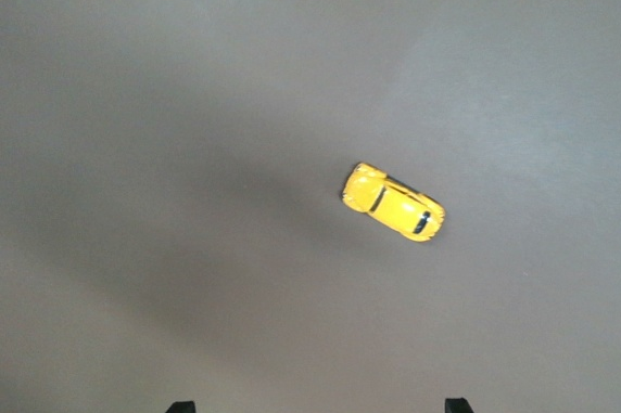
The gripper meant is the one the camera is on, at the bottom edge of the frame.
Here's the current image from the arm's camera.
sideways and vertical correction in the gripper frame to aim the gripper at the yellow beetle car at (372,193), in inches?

right by 1.4 inches; up by 3.4 inches

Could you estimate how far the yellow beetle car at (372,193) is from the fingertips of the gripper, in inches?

about 10.7 inches

